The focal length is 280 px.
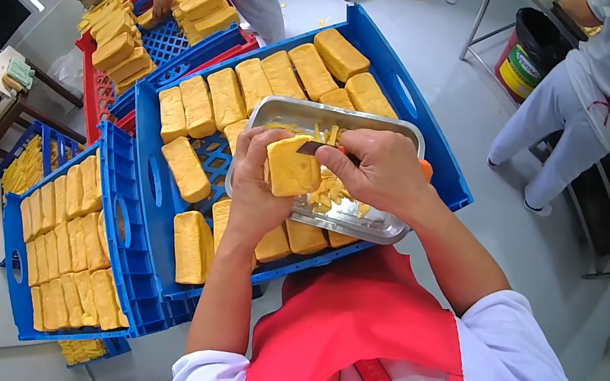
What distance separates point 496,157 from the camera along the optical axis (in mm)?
1307

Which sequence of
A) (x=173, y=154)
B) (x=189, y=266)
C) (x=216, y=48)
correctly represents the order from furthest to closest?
(x=216, y=48), (x=173, y=154), (x=189, y=266)

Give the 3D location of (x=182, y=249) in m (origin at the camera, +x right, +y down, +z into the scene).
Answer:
(-0.225, 0.111, 0.479)

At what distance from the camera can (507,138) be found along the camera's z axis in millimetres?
1239

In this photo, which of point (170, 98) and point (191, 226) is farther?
point (170, 98)

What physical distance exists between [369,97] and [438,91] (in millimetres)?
1393

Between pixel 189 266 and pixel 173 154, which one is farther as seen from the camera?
pixel 173 154

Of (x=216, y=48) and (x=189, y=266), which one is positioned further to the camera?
(x=216, y=48)

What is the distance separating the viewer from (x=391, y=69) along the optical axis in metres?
0.510

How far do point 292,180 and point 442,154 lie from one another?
0.282 meters

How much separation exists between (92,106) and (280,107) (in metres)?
0.848

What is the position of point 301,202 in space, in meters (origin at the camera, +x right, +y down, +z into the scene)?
(-0.006, 0.020, 0.470)

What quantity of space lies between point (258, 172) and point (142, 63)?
0.666 meters

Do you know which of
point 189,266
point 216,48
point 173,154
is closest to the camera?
point 189,266

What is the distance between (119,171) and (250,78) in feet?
1.199

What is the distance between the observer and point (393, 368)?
222 mm

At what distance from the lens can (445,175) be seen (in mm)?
436

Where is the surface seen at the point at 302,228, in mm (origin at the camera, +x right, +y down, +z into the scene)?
(-4, 62, 463)

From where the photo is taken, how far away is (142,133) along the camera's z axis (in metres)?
0.500

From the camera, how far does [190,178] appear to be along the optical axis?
506mm

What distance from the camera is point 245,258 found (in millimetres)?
329

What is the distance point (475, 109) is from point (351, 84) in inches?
56.96

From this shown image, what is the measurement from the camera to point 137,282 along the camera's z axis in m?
0.511
